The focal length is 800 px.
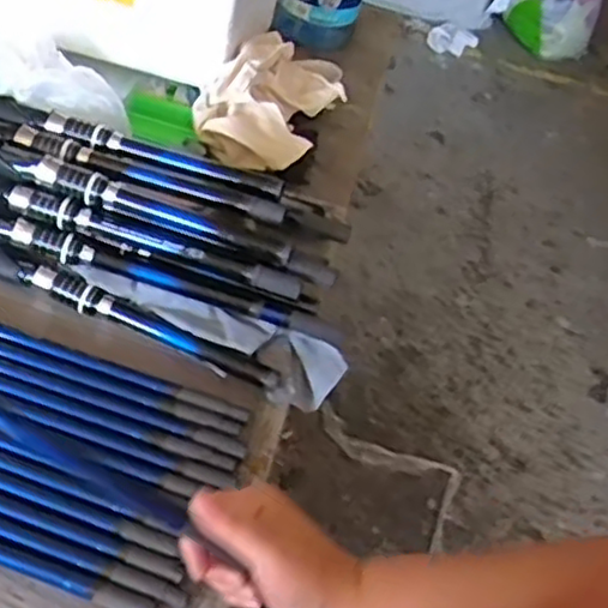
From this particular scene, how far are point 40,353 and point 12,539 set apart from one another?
157 mm

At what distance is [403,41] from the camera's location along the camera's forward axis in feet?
8.52

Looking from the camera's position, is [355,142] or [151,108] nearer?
[151,108]

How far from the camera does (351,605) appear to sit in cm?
45.5

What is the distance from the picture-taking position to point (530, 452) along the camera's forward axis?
170.0 cm

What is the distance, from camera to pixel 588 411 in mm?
1803

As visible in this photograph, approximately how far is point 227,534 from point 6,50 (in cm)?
51.3

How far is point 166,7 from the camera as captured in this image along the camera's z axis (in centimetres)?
77.0

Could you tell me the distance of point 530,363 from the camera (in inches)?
72.71

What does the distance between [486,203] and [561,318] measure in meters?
0.40

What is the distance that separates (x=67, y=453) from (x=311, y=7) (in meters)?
0.63

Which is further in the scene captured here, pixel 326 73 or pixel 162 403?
pixel 326 73

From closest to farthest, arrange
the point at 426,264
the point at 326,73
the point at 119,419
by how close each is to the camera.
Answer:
1. the point at 119,419
2. the point at 326,73
3. the point at 426,264

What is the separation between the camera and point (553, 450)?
1.72 metres

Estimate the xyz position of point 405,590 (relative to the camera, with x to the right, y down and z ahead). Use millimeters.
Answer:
(52, 155, 462)

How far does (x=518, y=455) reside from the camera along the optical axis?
169.2cm

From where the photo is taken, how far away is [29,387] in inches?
24.77

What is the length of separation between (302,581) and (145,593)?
0.17 meters

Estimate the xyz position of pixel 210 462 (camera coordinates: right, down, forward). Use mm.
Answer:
(-75, 124, 630)

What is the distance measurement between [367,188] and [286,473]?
0.84 m

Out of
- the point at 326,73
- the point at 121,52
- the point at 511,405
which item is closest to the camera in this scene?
the point at 121,52

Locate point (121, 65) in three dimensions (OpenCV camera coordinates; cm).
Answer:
(-19.5, -25.5, 82.3)

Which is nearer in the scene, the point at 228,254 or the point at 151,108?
the point at 228,254
